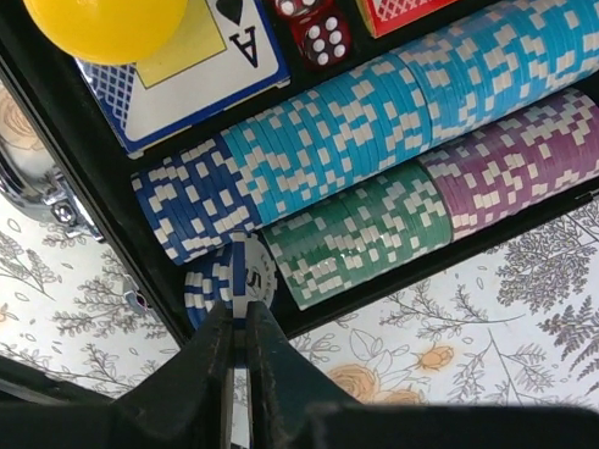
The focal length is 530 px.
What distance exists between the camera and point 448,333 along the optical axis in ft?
1.010

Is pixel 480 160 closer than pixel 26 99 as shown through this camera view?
No

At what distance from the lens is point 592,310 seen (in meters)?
0.328

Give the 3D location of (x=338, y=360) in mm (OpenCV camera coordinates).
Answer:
(21, 76, 297)

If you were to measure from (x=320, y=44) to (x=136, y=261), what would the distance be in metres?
0.106

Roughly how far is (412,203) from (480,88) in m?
0.047

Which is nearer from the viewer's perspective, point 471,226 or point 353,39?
point 353,39

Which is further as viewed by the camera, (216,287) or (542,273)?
(542,273)

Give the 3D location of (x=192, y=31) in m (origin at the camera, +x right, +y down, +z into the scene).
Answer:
(-0.036, -0.064, 0.175)

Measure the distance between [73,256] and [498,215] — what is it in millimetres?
181

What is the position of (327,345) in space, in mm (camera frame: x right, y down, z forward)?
(15, 67, 290)

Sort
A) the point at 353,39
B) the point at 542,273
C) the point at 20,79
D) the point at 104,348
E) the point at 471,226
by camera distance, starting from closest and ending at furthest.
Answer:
the point at 20,79, the point at 353,39, the point at 471,226, the point at 104,348, the point at 542,273

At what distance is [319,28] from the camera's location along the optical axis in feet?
0.611

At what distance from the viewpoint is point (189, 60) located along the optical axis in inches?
7.03

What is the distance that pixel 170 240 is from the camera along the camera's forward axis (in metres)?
0.186

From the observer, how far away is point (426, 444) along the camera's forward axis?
0.032 meters

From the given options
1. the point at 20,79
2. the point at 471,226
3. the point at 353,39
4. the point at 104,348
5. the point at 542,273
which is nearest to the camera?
the point at 20,79

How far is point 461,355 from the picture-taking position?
1.046 feet

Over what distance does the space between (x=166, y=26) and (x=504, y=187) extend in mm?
137

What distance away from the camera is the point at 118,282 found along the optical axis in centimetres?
24.1

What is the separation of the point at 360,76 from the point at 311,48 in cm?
2.0

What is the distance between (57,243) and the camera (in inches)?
8.85

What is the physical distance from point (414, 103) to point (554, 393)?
259 millimetres
